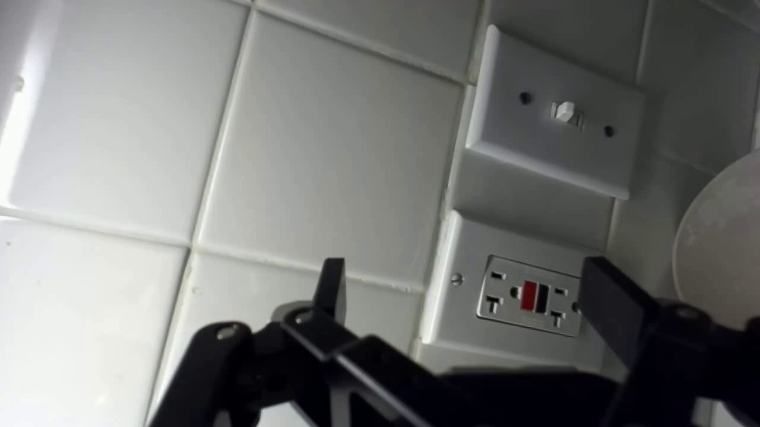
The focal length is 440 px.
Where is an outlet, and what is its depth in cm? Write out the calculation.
Location: (529, 294)
Endpoints: (526, 326), (538, 267)
Size in the image = sqrt((538 - 526)**2 + (326 - 267)**2) = 60 px
True size ~ 3.3 cm
Depth = focal length * true size / size in the image = 440 * 3.3 / 60 = 24.2 cm
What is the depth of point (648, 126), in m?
0.272
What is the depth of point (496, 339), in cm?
23.1
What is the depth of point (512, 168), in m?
0.239
